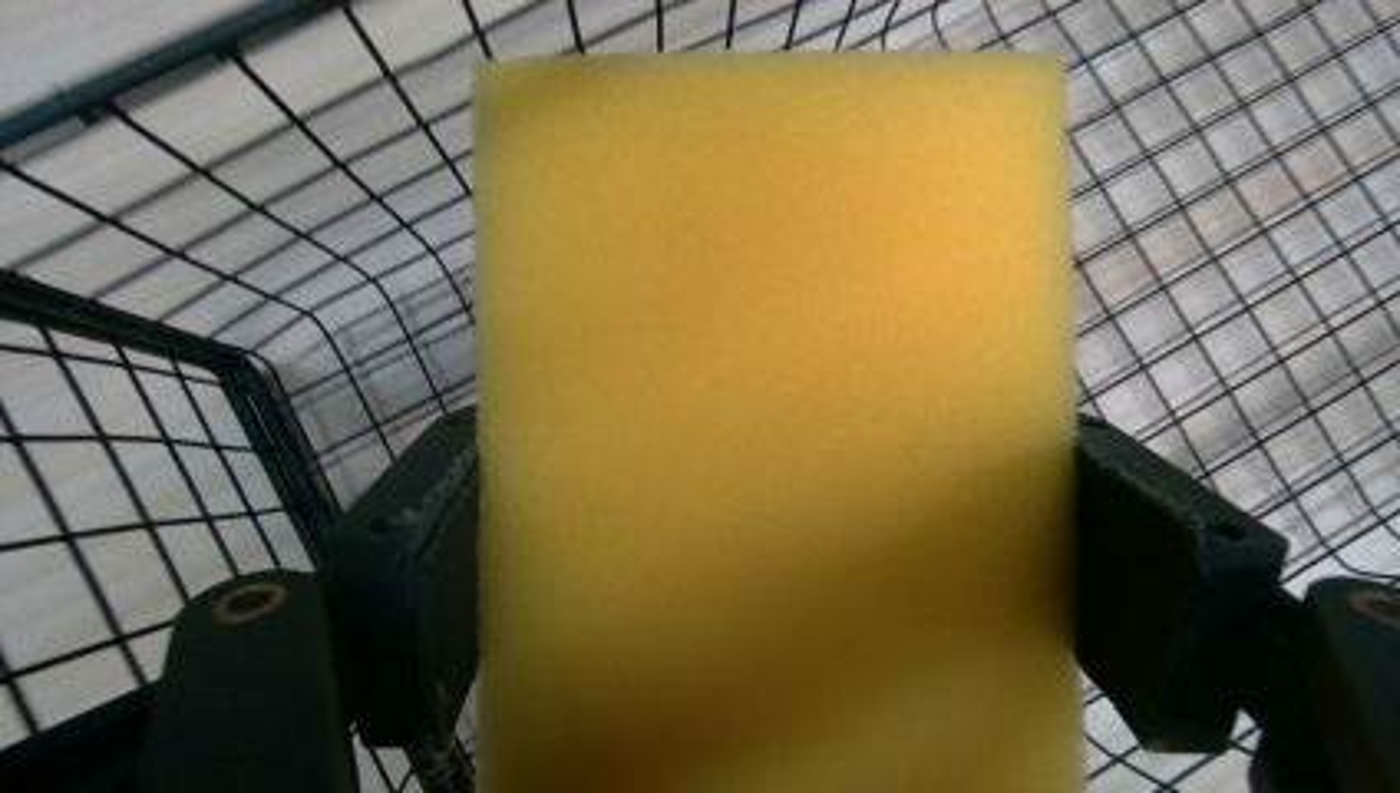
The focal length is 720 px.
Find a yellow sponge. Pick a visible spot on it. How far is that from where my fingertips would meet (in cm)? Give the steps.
Where the fingertips would meet: at (761, 444), depth ~ 11.4 cm
Yellow sponge: at (777, 411), depth ~ 7.3 cm
Forward = object depth - fingertip depth = 7.3 - 11.4 = -4.1 cm
Right of the fingertips ~ -0.2 cm
Down from the fingertips ~ -0.6 cm
Total distance = sqrt(forward**2 + right**2 + down**2) = sqrt((-4.1)**2 + (-0.2)**2 + (-0.6)**2) = 4.1 cm
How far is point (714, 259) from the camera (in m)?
0.072
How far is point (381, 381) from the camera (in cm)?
14.6
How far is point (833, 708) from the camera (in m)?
0.074
